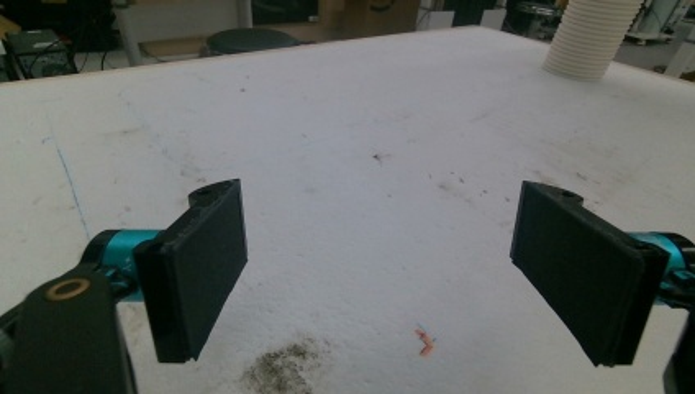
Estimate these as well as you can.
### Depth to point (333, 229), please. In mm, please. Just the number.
188

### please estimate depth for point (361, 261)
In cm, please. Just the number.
17.1

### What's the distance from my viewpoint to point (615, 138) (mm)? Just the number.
310

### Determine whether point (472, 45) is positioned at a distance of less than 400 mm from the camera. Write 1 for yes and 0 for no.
0

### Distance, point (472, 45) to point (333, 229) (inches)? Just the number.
18.9

